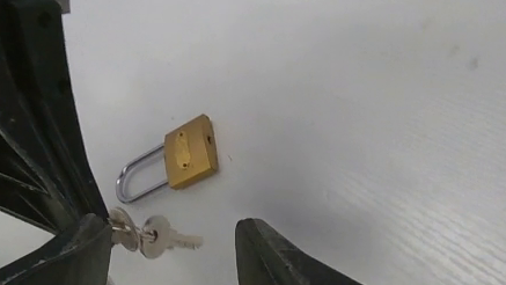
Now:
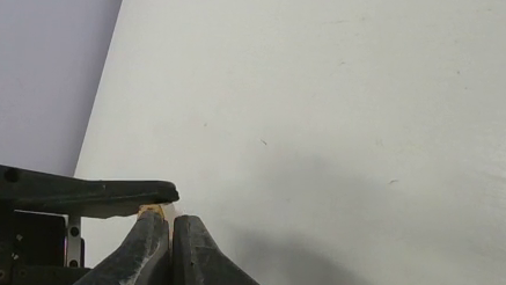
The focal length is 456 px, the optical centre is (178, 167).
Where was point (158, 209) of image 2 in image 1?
moved
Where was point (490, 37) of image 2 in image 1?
[422, 153]
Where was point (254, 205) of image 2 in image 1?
[210, 203]
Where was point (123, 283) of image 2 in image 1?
on the gripper
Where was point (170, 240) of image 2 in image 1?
on the gripper
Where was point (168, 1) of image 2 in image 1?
out of view
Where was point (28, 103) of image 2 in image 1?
out of view
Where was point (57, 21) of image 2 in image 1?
out of view
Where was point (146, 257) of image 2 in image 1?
on the gripper
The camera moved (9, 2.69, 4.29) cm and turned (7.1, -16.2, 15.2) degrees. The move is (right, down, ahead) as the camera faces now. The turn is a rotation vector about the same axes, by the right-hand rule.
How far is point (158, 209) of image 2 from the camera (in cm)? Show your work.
Match in image 1: it moved, so can't triangulate
Depth ~ 21.8 cm
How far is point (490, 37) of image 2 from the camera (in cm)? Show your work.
Match in image 1: (422, 153)
Lens distortion: small
Corrected for the turn = (422, 153) rotated by (-7.1, 16.2, -15.2) degrees = (612, 115)
Shift in x = 612 - 490 = 122 px
Pixels from centre = 612 - 178 = 434 px
Depth = (focal length * move right - pixels from centre * move ahead) / shift = (456 * 9 - 434 * 4.29) / 122 = (4104 - 1861.86) / 122 = 2242.14 / 122 = 18.4 cm
